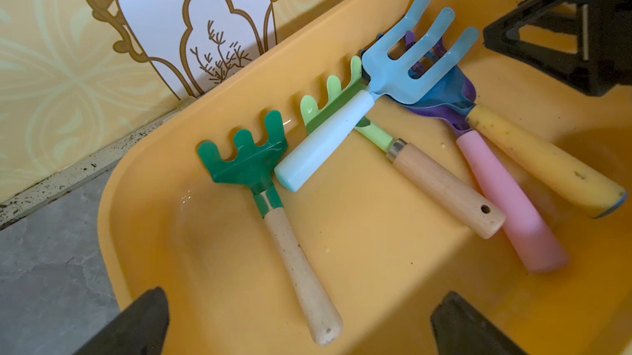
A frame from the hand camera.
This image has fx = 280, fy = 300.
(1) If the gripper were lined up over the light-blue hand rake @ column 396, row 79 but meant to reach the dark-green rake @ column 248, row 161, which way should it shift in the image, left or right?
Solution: Left
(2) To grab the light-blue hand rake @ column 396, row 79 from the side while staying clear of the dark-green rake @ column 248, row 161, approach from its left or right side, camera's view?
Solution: Right
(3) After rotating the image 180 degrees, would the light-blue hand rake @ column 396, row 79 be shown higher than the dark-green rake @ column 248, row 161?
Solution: No
